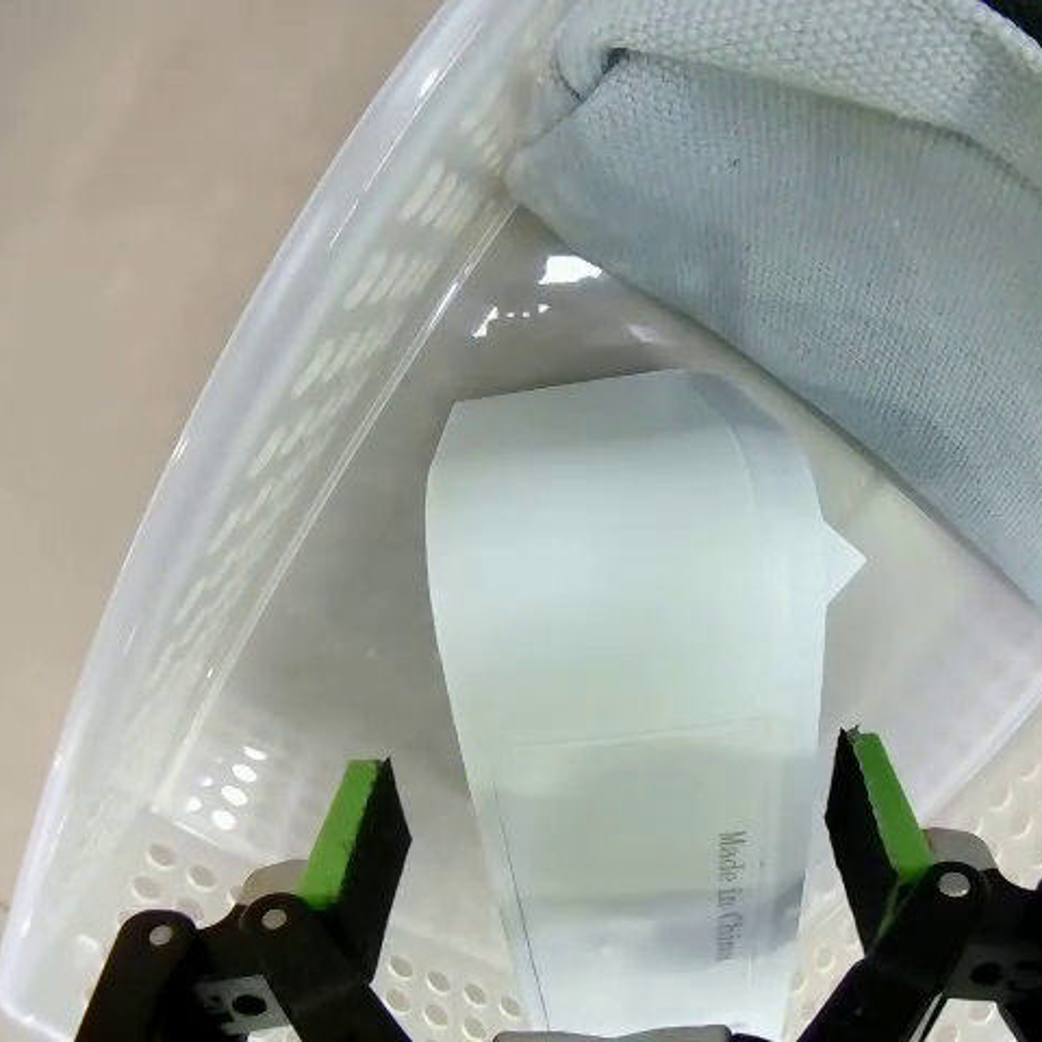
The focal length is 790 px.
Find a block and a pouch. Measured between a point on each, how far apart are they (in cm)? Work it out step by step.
Block: at (615, 652), depth ≈ 9.6 cm
Pouch: at (899, 283), depth ≈ 9.2 cm
Difference across the image ≈ 6.0 cm
Depth difference = 9.6 - 9.2 = 0.4 cm
Distance = √(difference across the image² + depth difference²) = √(6.0² + 0.4²) = 6.0 cm
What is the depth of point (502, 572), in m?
0.094
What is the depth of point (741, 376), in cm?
15.3
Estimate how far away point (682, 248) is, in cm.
10.6
